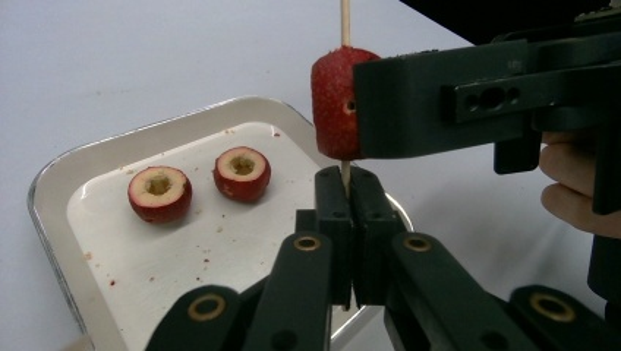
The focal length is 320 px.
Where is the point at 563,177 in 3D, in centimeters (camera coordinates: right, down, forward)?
(10.1, 0.1, 12.6)

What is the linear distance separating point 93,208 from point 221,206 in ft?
0.208

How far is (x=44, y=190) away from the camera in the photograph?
147 millimetres

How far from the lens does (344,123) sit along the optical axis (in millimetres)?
77

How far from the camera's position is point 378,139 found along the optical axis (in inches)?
3.17

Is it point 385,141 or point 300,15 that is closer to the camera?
point 385,141

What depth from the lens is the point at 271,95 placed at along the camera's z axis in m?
0.256

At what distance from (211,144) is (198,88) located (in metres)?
0.064

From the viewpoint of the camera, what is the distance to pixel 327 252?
0.212 ft

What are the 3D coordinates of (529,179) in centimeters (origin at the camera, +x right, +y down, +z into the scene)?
(17.4, 0.3, 25.2)

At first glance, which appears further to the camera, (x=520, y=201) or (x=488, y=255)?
(x=520, y=201)

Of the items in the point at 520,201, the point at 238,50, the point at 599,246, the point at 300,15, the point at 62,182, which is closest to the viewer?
the point at 599,246

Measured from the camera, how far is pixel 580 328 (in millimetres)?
48

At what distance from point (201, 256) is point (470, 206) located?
177 millimetres

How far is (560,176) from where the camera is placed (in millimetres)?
128

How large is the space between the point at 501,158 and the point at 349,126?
0.279 ft

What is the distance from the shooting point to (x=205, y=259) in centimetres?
15.4
